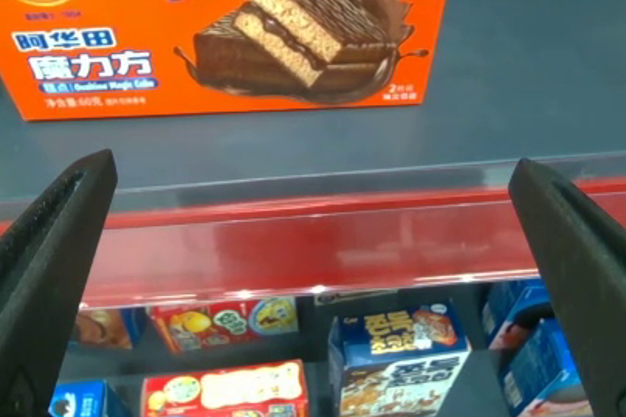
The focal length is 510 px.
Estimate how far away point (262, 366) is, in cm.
43.6
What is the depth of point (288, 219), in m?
0.179
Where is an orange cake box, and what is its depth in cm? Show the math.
Location: (236, 403)
Edge pixels: (143, 415), (308, 395)
Size in the image = √((308 - 143)² + (415 - 395)²) = 166 px
Real size ≈ 13.8 cm
Depth = focal length × real size / size in the image = 510 × 13.8 / 166 = 42.4 cm
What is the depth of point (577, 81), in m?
0.208
